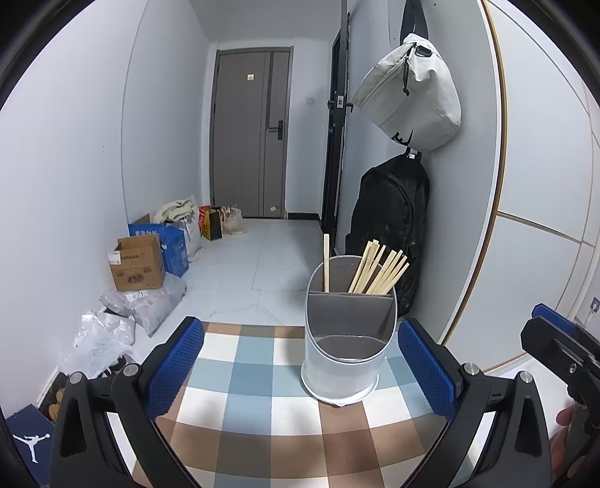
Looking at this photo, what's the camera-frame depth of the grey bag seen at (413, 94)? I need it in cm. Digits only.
32.4
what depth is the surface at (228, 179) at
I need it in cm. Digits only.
236.0
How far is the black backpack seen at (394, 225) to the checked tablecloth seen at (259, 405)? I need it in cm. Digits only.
41.8
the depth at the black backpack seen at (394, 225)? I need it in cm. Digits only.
45.8
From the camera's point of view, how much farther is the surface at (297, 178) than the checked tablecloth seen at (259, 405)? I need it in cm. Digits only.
211.8
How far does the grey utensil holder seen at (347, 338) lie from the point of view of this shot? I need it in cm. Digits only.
24.6
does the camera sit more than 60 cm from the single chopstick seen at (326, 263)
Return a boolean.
False
